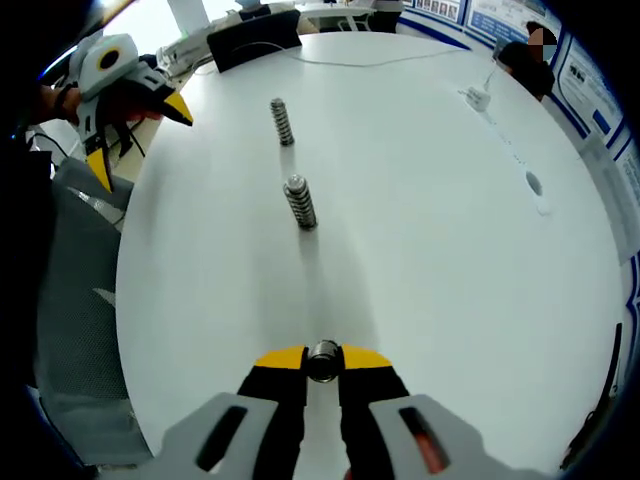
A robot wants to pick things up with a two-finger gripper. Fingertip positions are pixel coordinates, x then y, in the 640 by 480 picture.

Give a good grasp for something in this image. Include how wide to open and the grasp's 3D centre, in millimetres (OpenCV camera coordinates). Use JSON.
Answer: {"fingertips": [[278, 216], [327, 200]], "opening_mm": 37, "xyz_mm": [-15, -29, 149]}

